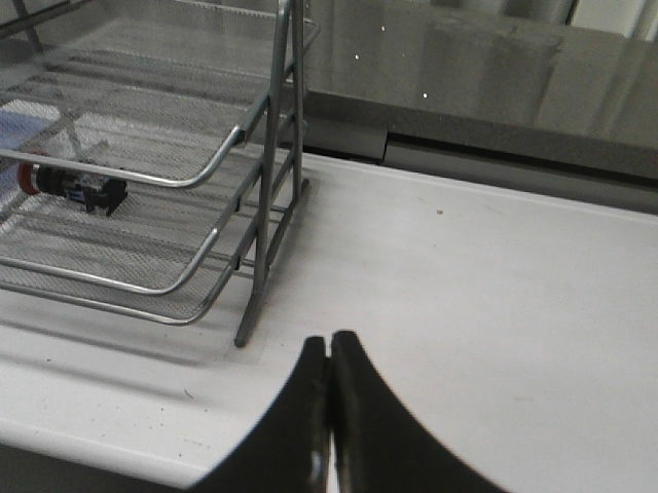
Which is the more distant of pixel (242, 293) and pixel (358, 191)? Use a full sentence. Comparing pixel (242, 293) with pixel (358, 191), the object at greater depth is pixel (358, 191).
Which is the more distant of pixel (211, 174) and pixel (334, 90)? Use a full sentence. Comparing pixel (211, 174) with pixel (334, 90), the object at greater depth is pixel (334, 90).
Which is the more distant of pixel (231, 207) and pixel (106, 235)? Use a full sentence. Comparing pixel (231, 207) with pixel (106, 235), the object at greater depth is pixel (106, 235).
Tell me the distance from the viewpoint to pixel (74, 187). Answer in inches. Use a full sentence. Seen from the camera, pixel (74, 187) lies at a depth of 15.4 in.
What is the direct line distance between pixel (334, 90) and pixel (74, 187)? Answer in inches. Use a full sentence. The vector from pixel (334, 90) to pixel (74, 187) has a length of 14.8 in.
